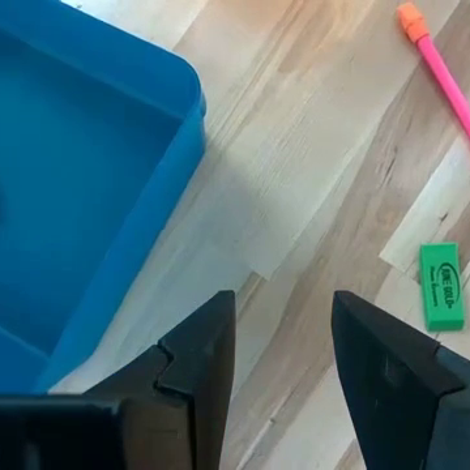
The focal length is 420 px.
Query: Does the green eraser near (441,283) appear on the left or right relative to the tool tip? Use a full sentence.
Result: For alignment with the green eraser near (441,283), the direction of travel is right.
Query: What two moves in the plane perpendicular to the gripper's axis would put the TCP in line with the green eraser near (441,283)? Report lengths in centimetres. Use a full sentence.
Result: To center the green eraser near (441,283) on the tool axis, the gripper moves 9.5 cm right and 4.9 cm down.
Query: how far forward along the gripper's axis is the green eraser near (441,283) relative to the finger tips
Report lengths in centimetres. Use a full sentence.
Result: Along the tool axis, the green eraser near (441,283) sits beyond the tool tip by 11.6 cm.
